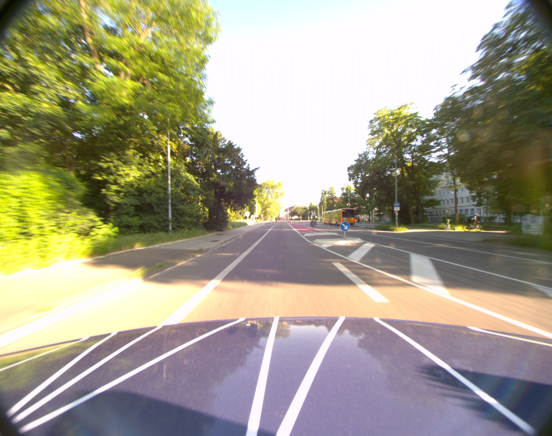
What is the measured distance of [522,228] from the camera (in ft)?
47.1

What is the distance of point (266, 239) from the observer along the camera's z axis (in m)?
15.4

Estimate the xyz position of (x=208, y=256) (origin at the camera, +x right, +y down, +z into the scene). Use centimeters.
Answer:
(-324, 173, 920)

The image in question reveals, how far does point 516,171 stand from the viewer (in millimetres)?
10284

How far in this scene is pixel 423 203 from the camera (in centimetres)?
3210

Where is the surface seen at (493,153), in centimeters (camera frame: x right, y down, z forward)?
(970, -299, 867)

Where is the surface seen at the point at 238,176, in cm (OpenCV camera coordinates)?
(-468, -526, 2329)

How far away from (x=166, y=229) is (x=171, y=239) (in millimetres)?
1008

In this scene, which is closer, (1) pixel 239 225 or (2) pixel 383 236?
(2) pixel 383 236

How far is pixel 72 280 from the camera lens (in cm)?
527

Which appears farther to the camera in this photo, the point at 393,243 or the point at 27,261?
the point at 393,243

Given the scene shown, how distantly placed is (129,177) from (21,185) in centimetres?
451

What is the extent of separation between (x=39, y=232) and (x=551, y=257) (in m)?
20.3

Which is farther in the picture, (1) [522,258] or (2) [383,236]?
(2) [383,236]

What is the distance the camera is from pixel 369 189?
29547mm

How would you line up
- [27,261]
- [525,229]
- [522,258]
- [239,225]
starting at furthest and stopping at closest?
[239,225], [525,229], [522,258], [27,261]

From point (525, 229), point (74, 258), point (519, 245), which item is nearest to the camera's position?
point (74, 258)

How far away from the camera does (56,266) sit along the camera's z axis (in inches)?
249

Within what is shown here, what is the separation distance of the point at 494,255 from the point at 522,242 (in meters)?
3.36

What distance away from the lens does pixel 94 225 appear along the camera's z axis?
10.6 m

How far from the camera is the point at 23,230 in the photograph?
6943 millimetres

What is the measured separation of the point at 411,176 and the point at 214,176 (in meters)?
27.4

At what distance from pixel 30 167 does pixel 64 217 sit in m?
3.23
